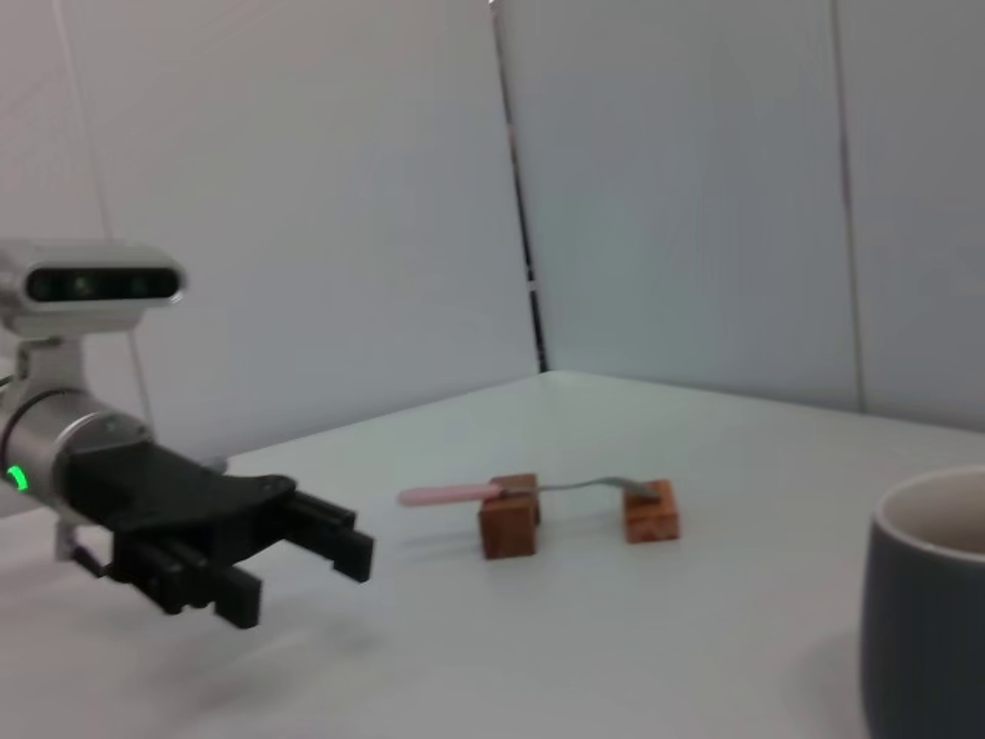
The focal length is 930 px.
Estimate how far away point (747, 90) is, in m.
0.728
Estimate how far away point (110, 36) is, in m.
0.796
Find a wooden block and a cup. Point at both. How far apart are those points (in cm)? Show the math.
Wooden block: at (651, 519), depth ≈ 51.5 cm
Cup: at (925, 576), depth ≈ 27.8 cm
Offset in the image plane ≈ 4.8 cm
Depth offset = 51.5 − 27.8 = 23.7 cm
Total distance = √(offset in the image plane² + depth offset²) = √(4.8² + 23.7²) = 24.2 cm
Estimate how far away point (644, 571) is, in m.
0.483
